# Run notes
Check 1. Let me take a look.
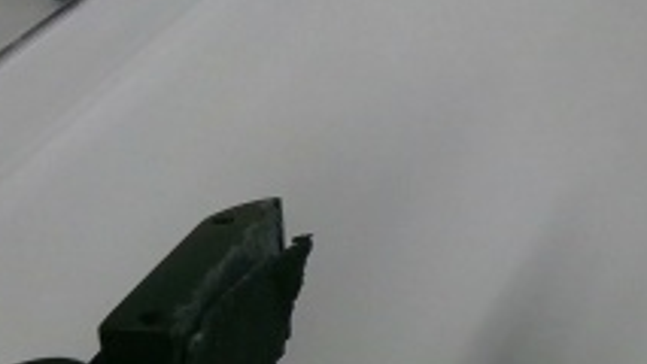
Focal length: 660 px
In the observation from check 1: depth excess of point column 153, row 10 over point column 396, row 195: 4.9 cm.
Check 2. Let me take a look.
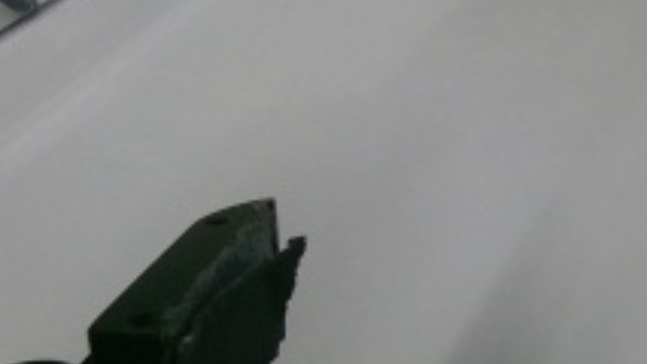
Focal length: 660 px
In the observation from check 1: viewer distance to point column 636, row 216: 18.4 cm.
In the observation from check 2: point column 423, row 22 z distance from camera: 25.0 cm.
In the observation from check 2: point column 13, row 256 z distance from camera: 20.3 cm.
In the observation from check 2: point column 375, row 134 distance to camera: 22.1 cm.
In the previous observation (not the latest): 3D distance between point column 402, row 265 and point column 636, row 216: 7.2 cm.
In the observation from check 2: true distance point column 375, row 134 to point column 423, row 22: 5.8 cm.
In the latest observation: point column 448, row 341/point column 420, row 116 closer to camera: Point column 448, row 341.
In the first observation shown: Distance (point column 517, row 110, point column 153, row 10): 13.1 cm.
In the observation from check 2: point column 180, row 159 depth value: 21.9 cm.
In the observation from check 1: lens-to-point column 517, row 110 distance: 20.9 cm.
